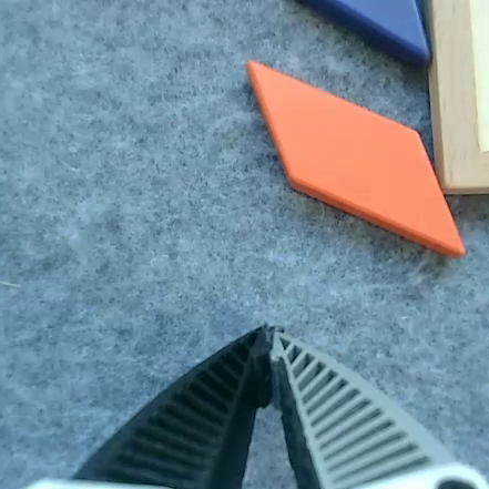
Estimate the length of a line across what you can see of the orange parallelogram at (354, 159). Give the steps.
Physical span ≈ 2.7 cm
Endpoints: (334, 206), (375, 113)
Apparent span = sqrt((375 - 334)^2 + (206 - 113)^2) = 102 px
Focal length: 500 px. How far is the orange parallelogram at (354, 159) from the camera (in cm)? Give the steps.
Distance = focal length * physical span / apparent span = 500 * 2.7 / 102 = 13.2 cm
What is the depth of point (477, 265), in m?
0.13
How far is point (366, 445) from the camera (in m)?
0.08
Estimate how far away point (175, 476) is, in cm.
7.8
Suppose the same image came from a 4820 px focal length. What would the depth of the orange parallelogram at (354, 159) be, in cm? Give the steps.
Distance = focal length * physical span / apparent span = 4820 * 2.7 / 102 = 127.6 cm
